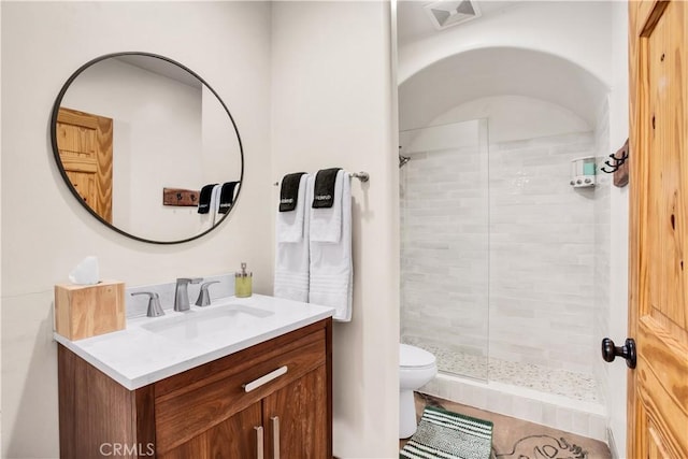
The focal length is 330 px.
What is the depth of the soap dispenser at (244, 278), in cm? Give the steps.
Edge pixels: (243, 262), (243, 297)
Physical span ~ 16.9 cm
Span in the image = 297 - 262 = 35 px
Distance from the camera = focal length * physical span / span in the image = 330 * 16.9 / 35 = 159.3 cm
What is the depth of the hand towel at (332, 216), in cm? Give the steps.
Edge pixels: (340, 169), (334, 244)
Physical span ~ 33.0 cm
Span in the image = sqrt((340 - 334)**2 + (244 - 169)**2) = 75 px
Distance from the camera = focal length * physical span / span in the image = 330 * 33.0 / 75 = 145.2 cm
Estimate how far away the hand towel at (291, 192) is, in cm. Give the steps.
Edge pixels: (294, 172), (284, 212)
Physical span ~ 19.6 cm
Span in the image = sqrt((294 - 284)**2 + (212 - 172)**2) = 41 px
Distance from the camera = focal length * physical span / span in the image = 330 * 19.6 / 41 = 157.8 cm
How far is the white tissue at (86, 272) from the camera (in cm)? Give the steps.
Edge pixels: (68, 276), (99, 276)
Physical span ~ 10.0 cm
Span in the image = 99 - 68 = 31 px
Distance from the camera = focal length * physical span / span in the image = 330 * 10.0 / 31 = 106.5 cm
